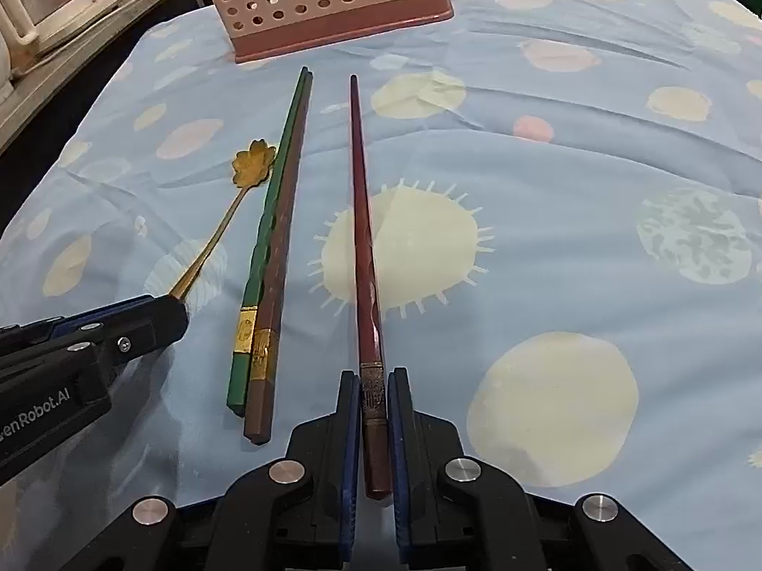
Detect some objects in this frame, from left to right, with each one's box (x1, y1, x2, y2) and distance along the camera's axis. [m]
green chopstick: [227, 67, 309, 416], 0.144 m
brown chopstick: [243, 71, 313, 445], 0.136 m
brown chopstick: [350, 76, 392, 500], 0.120 m

